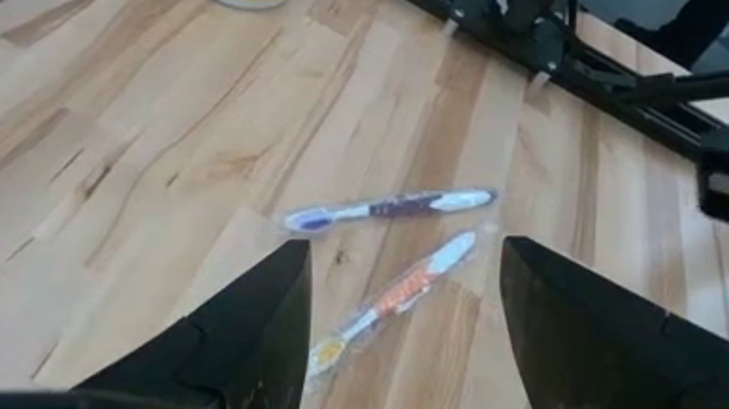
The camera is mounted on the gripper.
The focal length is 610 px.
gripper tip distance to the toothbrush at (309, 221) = 30cm
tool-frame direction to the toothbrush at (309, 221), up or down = down
